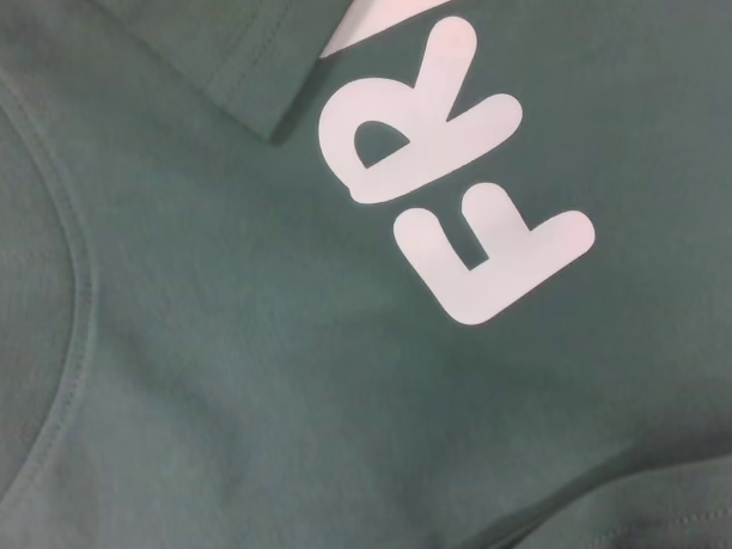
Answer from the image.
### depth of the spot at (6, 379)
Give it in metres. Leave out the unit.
0.183

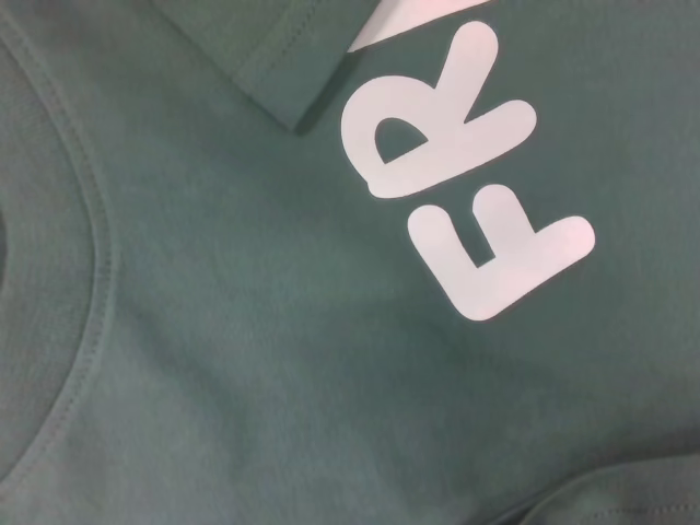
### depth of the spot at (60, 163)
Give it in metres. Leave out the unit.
0.170

